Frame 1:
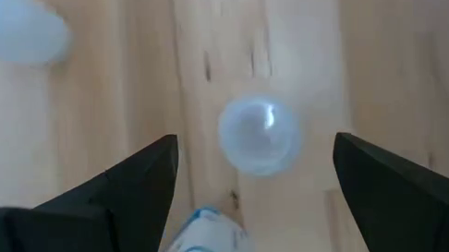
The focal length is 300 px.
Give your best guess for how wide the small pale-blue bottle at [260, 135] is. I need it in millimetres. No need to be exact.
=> about 48 millimetres
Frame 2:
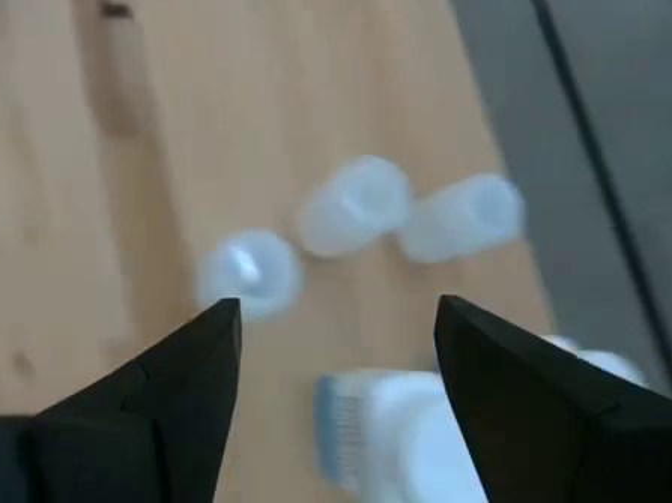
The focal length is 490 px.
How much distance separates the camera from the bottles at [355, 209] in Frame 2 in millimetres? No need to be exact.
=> about 188 millimetres
